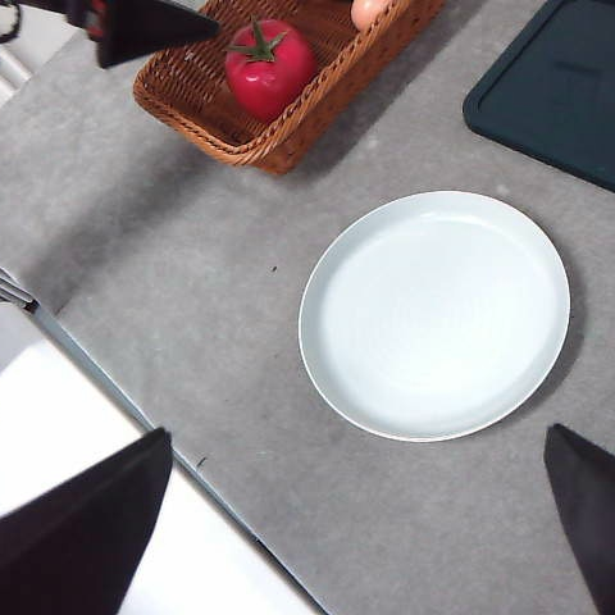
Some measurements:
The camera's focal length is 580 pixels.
Tell me the distance from the viewpoint to the tomato at (269, 58).
46.5 cm
I'd like to know the width of the white round plate at (434, 308).
18.4 cm
Find the distance between the woven basket at (182, 89) and the camera.
56.7 cm
